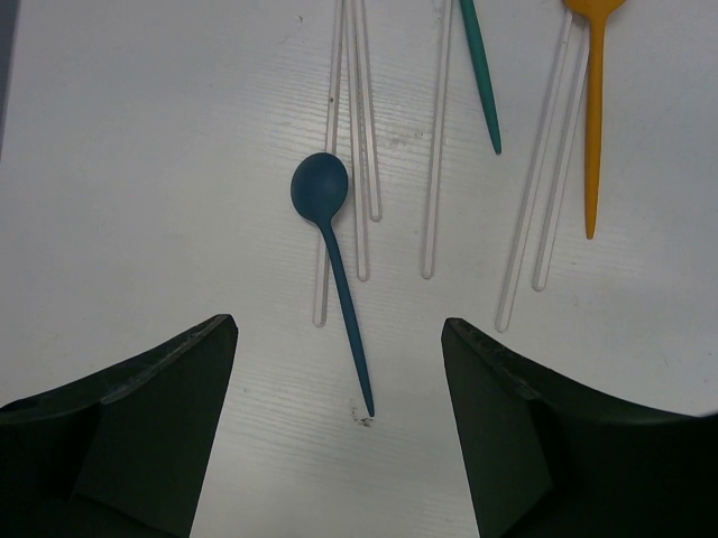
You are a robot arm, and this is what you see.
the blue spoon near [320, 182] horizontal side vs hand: Left.
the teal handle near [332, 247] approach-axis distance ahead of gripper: 111 mm.
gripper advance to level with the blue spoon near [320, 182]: 134 mm.
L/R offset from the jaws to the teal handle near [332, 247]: 9 mm to the left.
